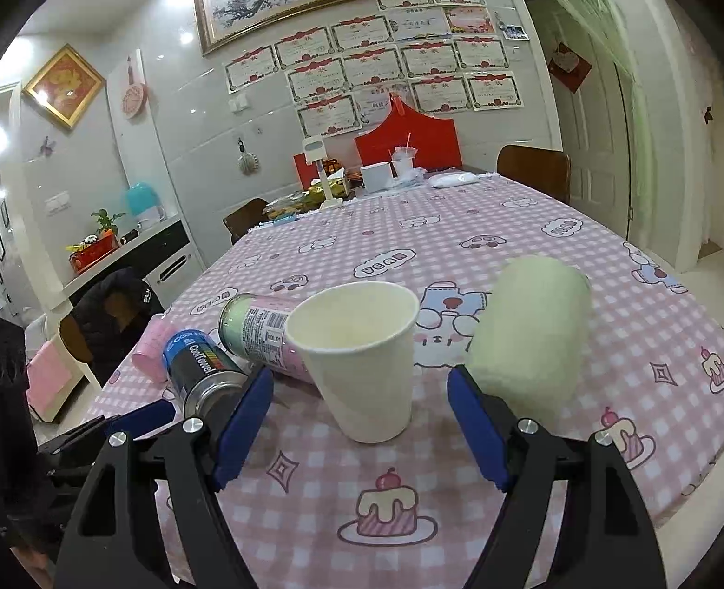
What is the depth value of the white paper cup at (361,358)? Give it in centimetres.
~12.6 cm

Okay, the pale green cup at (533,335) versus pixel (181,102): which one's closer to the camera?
the pale green cup at (533,335)

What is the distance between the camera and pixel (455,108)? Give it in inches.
~42.7 in

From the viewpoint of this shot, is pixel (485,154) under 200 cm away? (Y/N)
Y

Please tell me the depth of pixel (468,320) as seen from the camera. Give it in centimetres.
~25.4 cm

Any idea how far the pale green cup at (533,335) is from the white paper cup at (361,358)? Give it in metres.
~0.088 m

